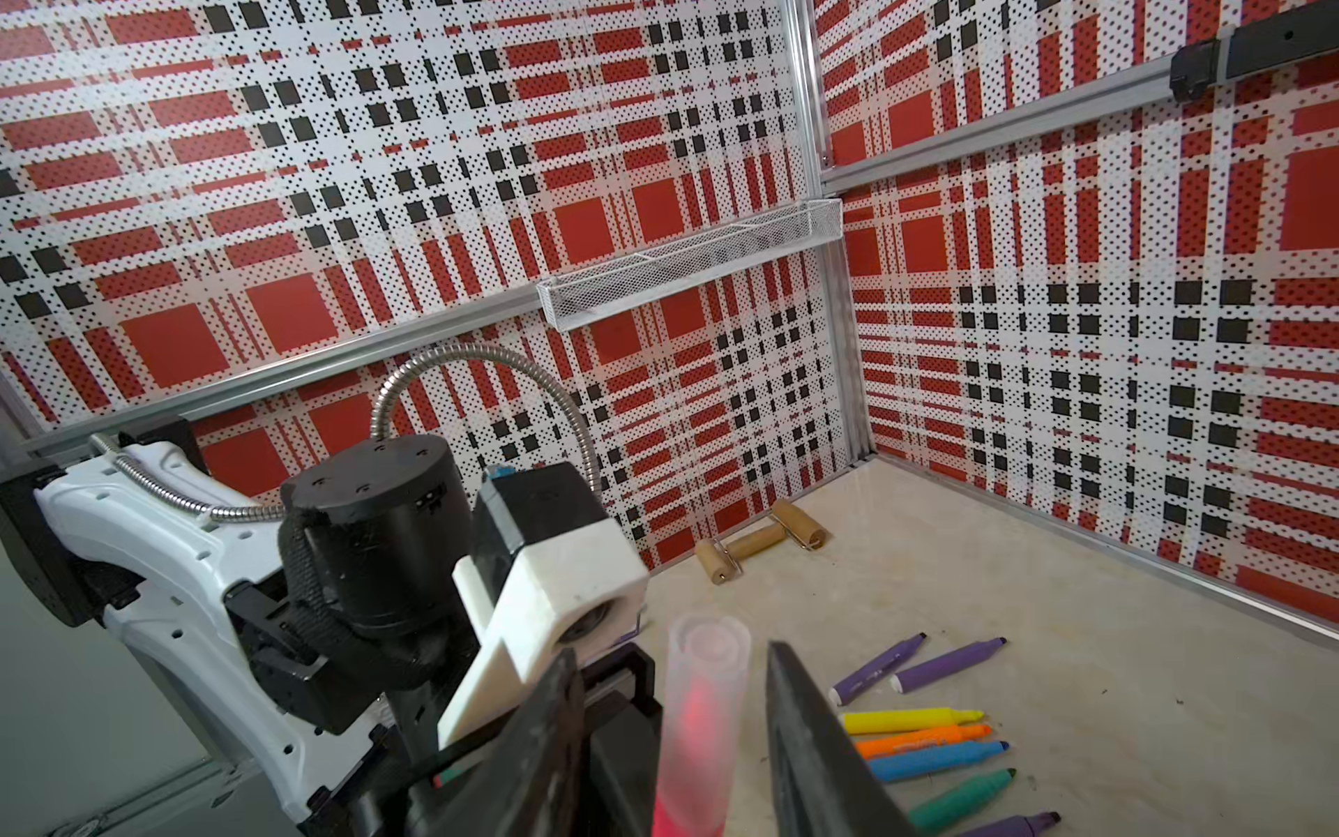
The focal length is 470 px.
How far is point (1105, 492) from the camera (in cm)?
57.0
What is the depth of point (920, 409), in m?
0.772
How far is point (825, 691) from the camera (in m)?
0.478
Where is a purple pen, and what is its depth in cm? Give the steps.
Position in the image: (978, 652)
Edge pixels: (893, 686), (1005, 640)
Size in pixels = √((1005 - 893)² + (686 - 640)²) = 121 px
Actual size ≈ 12.2 cm
Depth = focal length × actual size / size in pixels = 470 × 12.2 / 121 = 47.4 cm
